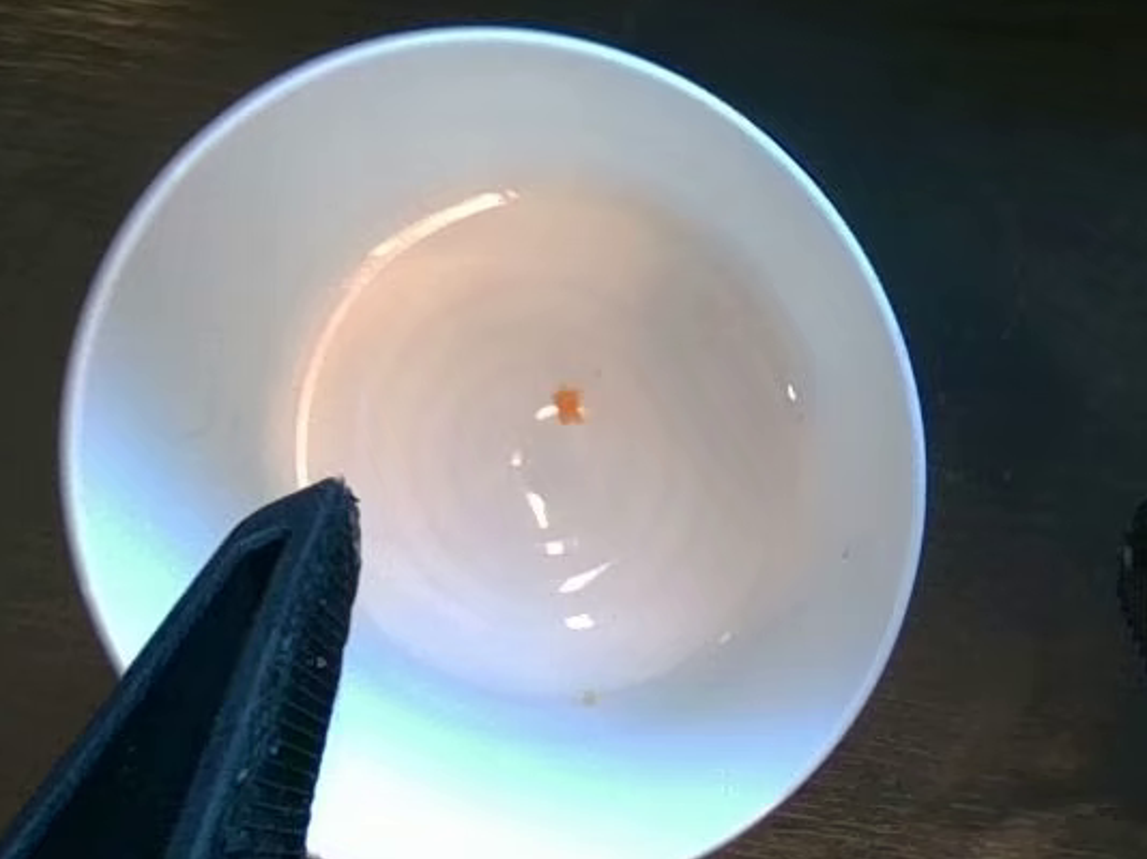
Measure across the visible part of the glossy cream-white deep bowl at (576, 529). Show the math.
Real size ≈ 13.1 cm
Endpoints: (186, 148), (817, 765)
Apparent size = √((817 − 186)² + (765 − 148)²) = 883 px
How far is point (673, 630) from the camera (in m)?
0.237
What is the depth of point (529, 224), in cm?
22.4
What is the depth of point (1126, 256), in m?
0.221
